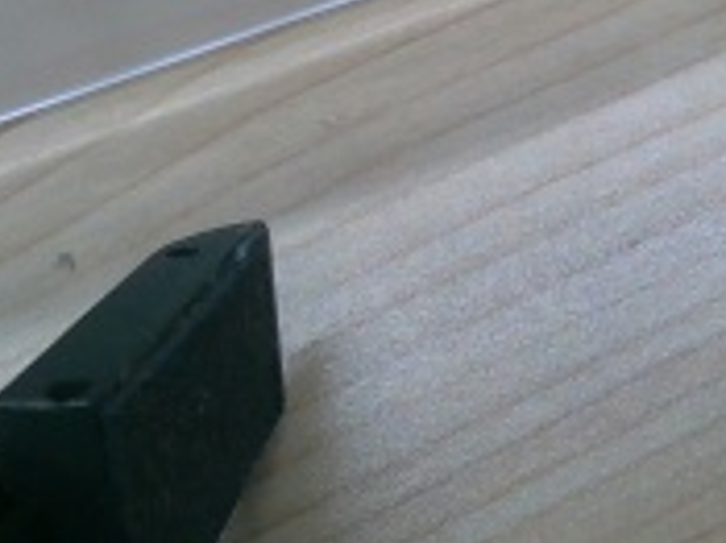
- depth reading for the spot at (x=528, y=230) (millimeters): 113
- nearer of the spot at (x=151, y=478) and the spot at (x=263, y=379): spot at (x=151, y=478)
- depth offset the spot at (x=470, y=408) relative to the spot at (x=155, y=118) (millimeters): -25
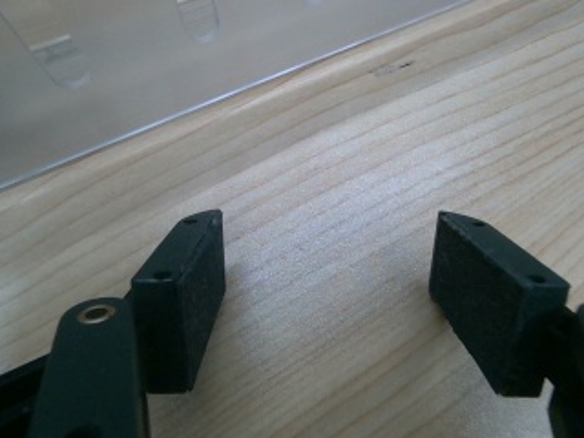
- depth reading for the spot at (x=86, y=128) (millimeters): 122
